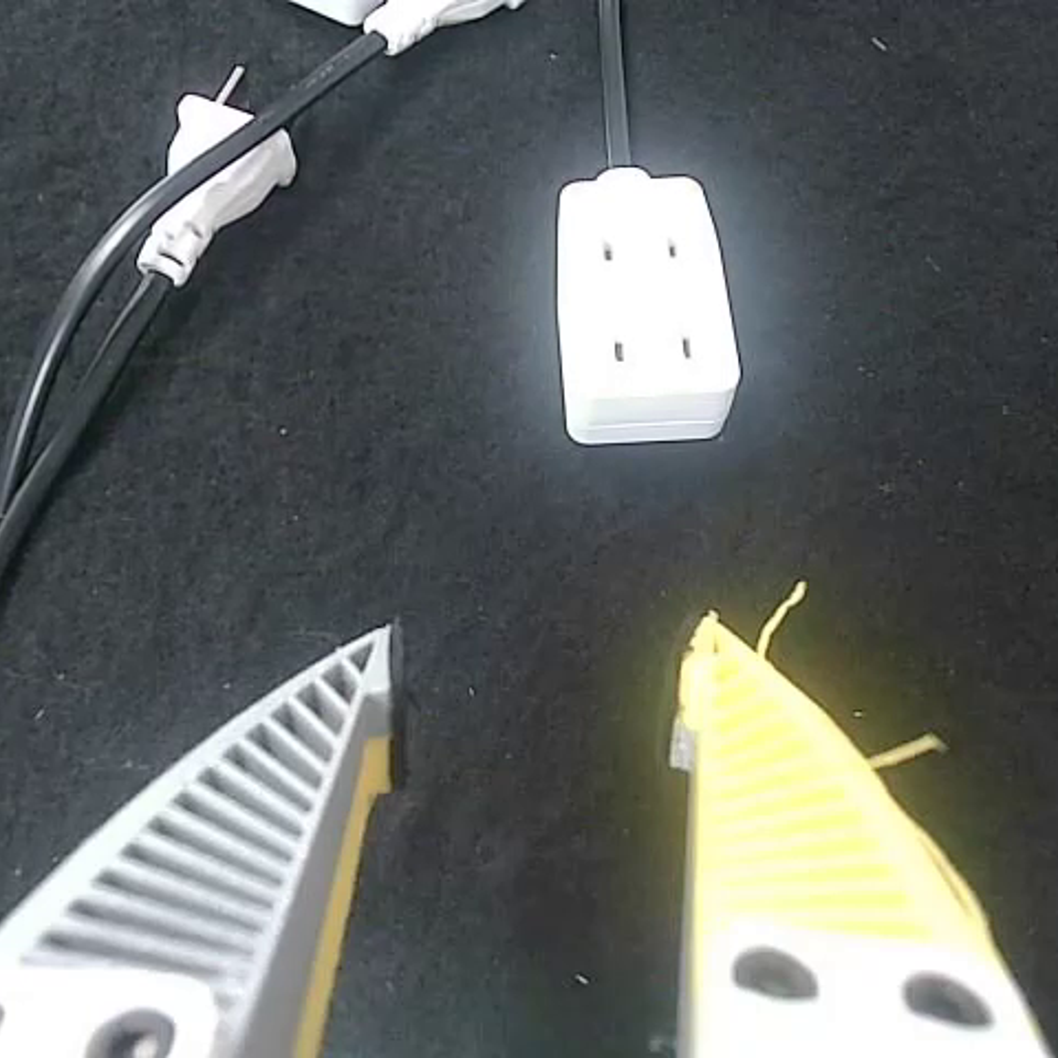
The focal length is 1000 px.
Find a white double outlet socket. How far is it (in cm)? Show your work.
Location: (651, 311)
Edge pixels: (559, 311), (729, 298)
Size in the image = √((729 - 559)² + (311 - 298)²) = 170 px
Physical size ≈ 3.0 cm
Depth = focal length × physical size / size in the image = 1000 × 3.0 / 170 = 17.6 cm
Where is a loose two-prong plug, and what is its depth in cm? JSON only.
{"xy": [219, 181], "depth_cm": 19.5}
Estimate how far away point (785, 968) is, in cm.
8.0
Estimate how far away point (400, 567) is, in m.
0.180
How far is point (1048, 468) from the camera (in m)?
0.193
